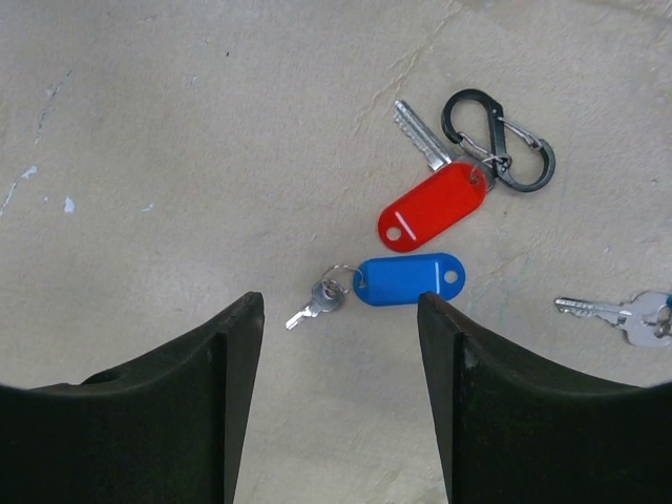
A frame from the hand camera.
Is there more horizontal room between the red-tagged key at (454,191) and the left edge of the photo than between it and the right edge?
A: no
B: yes
B

If you were moving the black carabiner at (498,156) instead, would you move it left or right, as the camera sees it, to put it dead centre?
A: left
B: right
A

Which appears later when sweeping across the photo from right to left, the blue tag at (395,280) or the small silver key at (645,320)?
A: the small silver key
B: the blue tag
B

Suppose a toy car drives from the small silver key at (645,320) straight to the photo's right side. Does it have to cross the middle of the photo?
A: no
B: yes
A

If we cropped this photo down to only its right half, would the black carabiner still be in it?
A: yes
B: no
A

Gripper's trailing side when heading for the red-tagged key at (454,191), camera view: left or right?
A: right
B: left
B

